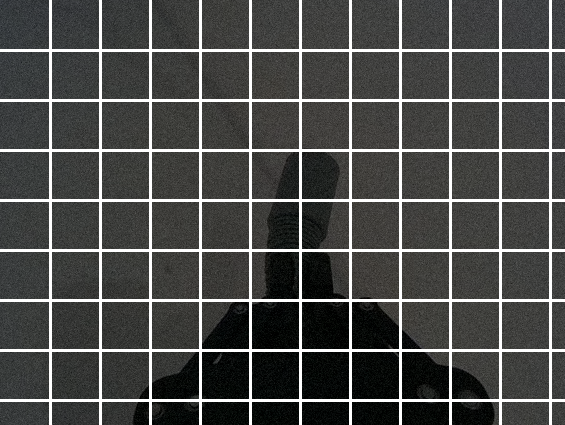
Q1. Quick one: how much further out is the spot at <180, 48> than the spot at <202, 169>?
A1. around 5.5 cm

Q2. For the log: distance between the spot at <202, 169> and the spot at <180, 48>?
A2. around 14.3 cm

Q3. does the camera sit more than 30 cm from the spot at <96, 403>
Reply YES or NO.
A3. NO

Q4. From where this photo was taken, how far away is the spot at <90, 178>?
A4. around 29.9 cm

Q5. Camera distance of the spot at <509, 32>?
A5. around 33.8 cm

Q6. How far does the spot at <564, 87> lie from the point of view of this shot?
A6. around 32.8 cm

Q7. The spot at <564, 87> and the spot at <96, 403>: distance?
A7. around 40.0 cm

